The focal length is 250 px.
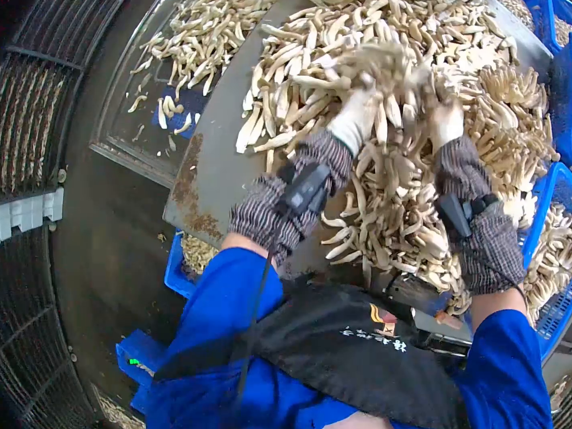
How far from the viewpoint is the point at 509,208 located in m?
0.38

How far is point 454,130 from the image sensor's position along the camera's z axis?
0.31 meters

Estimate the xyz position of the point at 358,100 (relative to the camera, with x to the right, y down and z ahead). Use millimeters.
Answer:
(106, -182, 345)

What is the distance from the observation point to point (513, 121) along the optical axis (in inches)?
12.67

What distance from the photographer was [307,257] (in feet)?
1.88

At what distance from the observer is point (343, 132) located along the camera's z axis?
14.15 inches

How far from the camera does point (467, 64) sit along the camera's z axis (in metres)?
0.44

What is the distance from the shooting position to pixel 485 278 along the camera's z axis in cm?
25.3

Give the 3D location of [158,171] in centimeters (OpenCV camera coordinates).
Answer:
(-45.2, -14.6, 76.9)

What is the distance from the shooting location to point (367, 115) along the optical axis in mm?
349

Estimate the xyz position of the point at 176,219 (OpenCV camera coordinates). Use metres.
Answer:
(-0.287, 0.011, 0.593)

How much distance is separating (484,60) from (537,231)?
50.9 cm

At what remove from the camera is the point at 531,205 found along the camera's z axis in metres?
0.35
